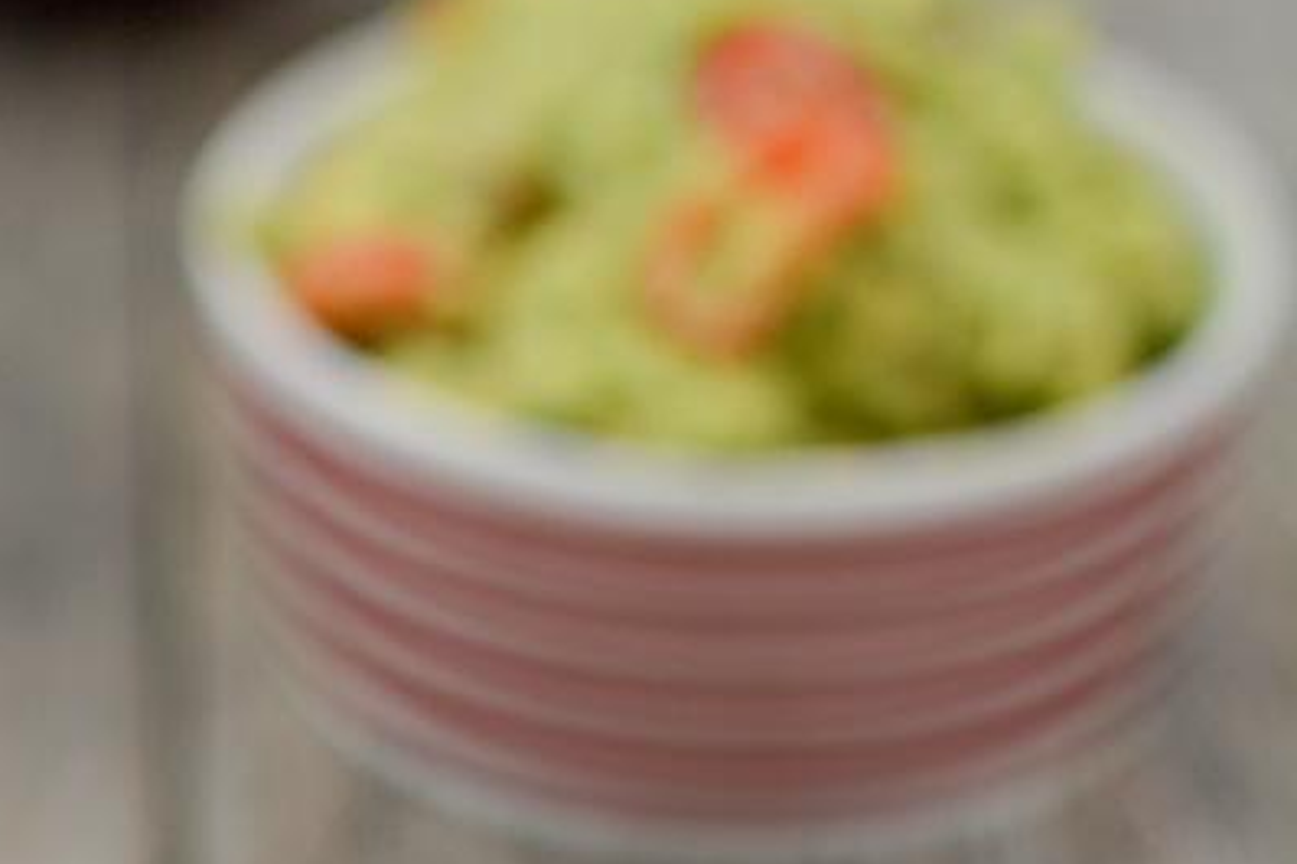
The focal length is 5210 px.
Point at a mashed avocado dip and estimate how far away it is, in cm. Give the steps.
Location: (734, 187)
Edges: (327, 148), (1191, 233)
Apparent size = sqrt((1191 - 327)^2 + (233 - 148)^2) = 868 px
Real size ≈ 8.1 cm
Distance from the camera = focal length * real size / apparent size = 5210 * 8.1 / 868 = 48.6 cm
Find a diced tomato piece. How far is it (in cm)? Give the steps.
Location: (770, 184)
Edges: (702, 353), (826, 40)
Apparent size = sqrt((826 - 702)^2 + (353 - 40)^2) = 337 px
Real size ≈ 3.0 cm
Distance from the camera = focal length * real size / apparent size = 5210 * 3.0 / 337 = 46.4 cm
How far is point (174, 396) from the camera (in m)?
0.578
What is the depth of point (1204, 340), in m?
0.483
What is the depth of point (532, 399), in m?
0.473
